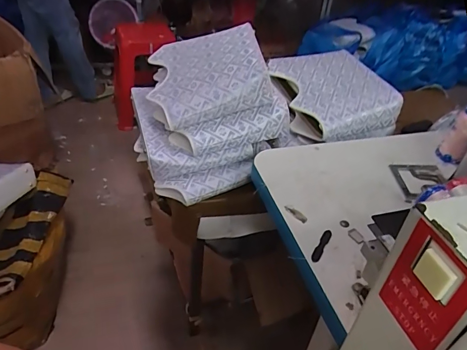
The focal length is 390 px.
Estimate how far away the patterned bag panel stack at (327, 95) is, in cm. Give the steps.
Endpoints: (268, 61), (394, 128)
Real size ≈ 36.3 cm
Size in the image = √((394 − 268)² + (128 − 61)²) = 143 px
Depth = focal length × real size / size in the image = 390 × 36.3 / 143 = 99.0 cm
